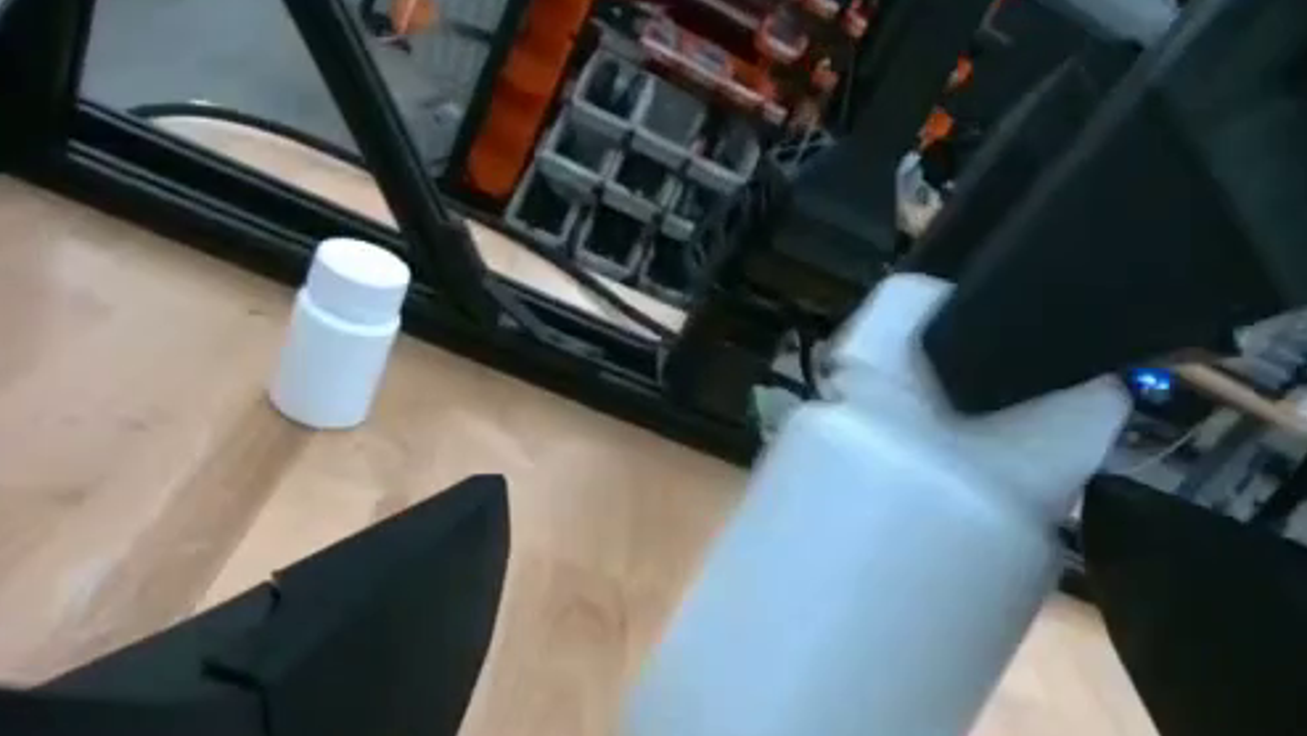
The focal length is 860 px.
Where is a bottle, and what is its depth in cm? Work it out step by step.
Location: (347, 305)
Opposite edges: (310, 424), (370, 243)
Size in the image = √((370 - 310)² + (424 - 243)²) = 191 px
Physical size ≈ 7.7 cm
Depth = focal length · physical size / size in the image = 860 · 7.7 / 191 = 34.7 cm
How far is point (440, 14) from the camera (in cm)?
239.9
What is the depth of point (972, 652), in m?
0.095
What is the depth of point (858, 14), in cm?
190.0
